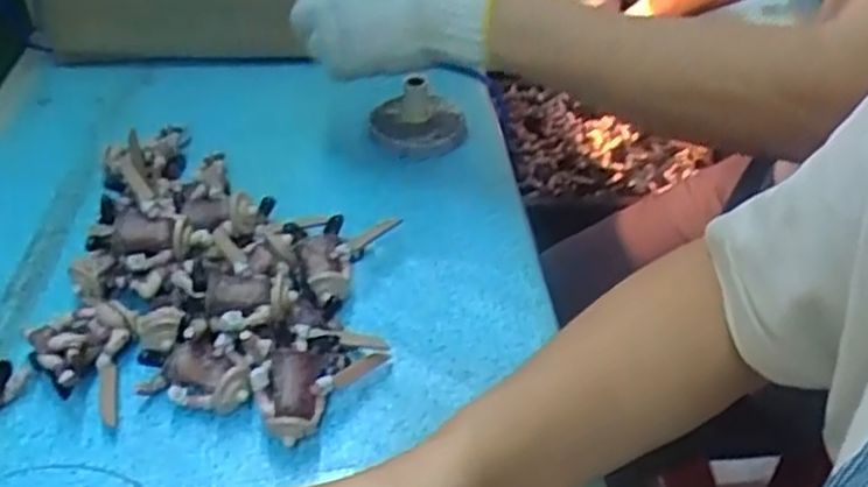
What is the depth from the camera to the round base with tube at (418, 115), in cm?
63.1
